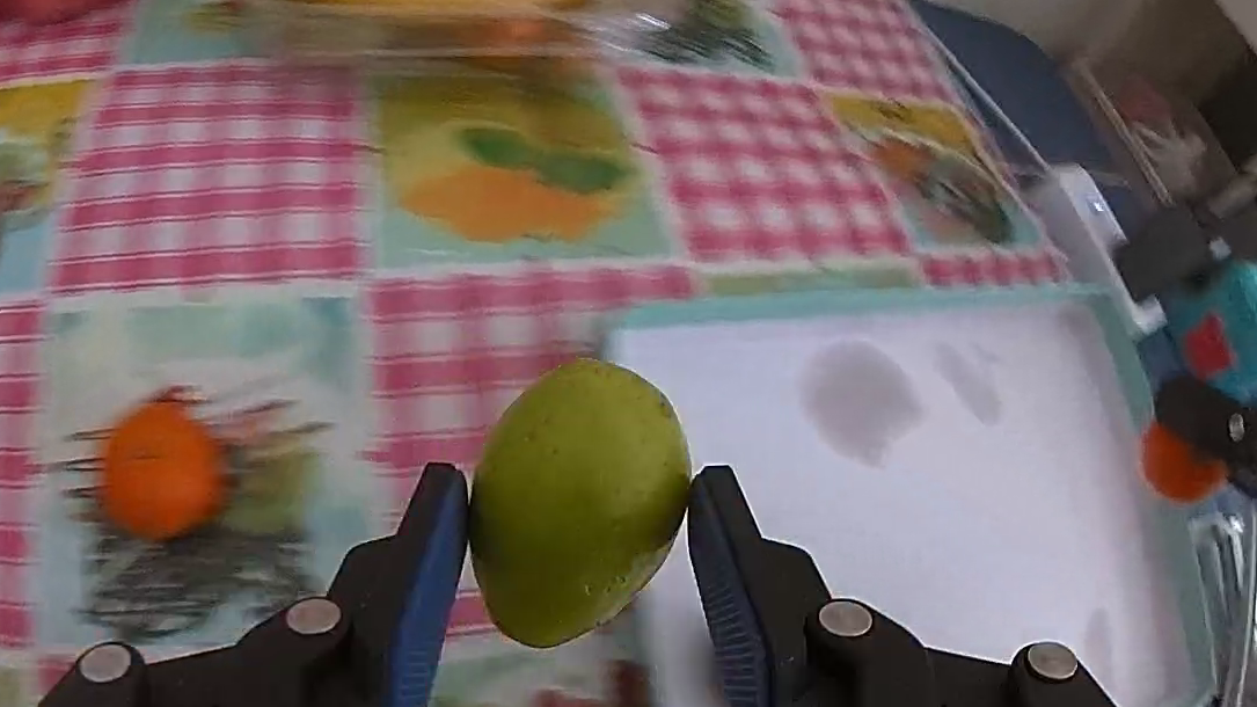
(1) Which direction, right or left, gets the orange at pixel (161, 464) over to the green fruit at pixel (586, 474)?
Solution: right
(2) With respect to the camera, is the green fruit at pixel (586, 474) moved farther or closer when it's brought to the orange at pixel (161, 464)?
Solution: farther
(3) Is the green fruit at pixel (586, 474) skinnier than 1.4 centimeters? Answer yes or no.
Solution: no
